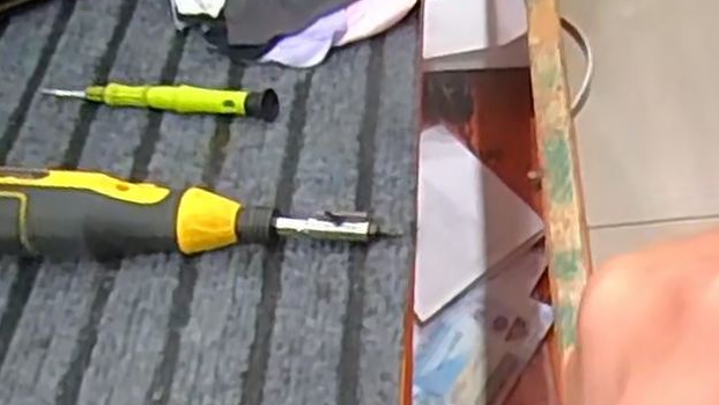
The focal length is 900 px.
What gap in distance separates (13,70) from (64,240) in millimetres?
170

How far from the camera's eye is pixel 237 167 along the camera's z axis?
43.4cm

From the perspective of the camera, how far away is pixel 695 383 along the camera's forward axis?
0.126 m

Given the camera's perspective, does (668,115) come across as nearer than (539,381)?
No

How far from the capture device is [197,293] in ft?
1.288

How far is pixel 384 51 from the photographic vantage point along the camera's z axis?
45.9 cm

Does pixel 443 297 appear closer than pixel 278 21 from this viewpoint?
No

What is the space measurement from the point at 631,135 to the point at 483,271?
0.978 metres

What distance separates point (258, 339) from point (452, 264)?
0.225 metres

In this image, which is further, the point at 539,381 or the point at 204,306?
the point at 539,381

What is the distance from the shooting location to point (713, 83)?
4.847ft

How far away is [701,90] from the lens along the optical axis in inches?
58.09

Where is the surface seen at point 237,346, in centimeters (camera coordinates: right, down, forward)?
(-4.5, 5.5, 37.0)

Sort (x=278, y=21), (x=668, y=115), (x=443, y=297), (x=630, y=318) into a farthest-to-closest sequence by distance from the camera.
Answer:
(x=668, y=115) > (x=443, y=297) > (x=278, y=21) > (x=630, y=318)

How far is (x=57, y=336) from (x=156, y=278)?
42mm

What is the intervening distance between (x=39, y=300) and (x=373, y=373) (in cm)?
15.0

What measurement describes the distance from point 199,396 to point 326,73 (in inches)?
6.89

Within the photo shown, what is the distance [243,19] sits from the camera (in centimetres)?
49.4

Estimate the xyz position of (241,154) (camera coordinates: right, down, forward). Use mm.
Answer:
(-53, -23, 439)

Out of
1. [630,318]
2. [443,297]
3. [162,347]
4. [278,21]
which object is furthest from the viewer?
[443,297]

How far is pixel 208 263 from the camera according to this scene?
39.9cm

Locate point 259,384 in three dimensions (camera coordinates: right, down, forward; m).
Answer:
(-0.035, 0.067, 0.357)

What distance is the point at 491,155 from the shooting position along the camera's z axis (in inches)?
25.44
